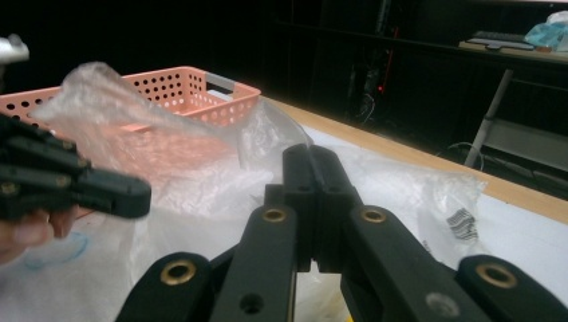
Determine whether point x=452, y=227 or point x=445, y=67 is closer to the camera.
point x=452, y=227

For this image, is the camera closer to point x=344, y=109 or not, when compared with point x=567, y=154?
no

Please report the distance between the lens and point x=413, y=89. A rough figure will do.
approx. 6ft

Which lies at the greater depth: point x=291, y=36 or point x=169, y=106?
point x=291, y=36

